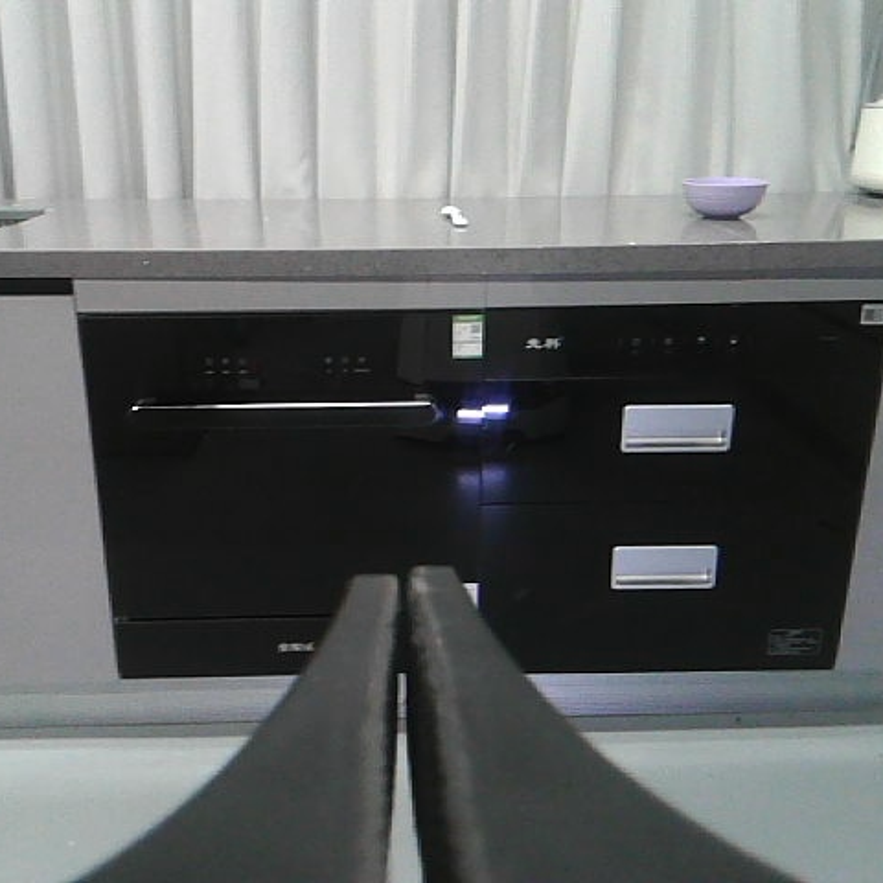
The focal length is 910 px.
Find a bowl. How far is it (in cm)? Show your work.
Pixel: (718, 197)
Edges: (687, 197), (762, 197)
Size in the image = 762 - 687 = 75 px
True size ≈ 11.4 cm
Depth = focal length × true size / size in the image = 910 × 11.4 / 75 = 138.3 cm
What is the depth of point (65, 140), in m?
1.890
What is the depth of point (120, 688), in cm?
151.0
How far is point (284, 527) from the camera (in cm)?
141.1
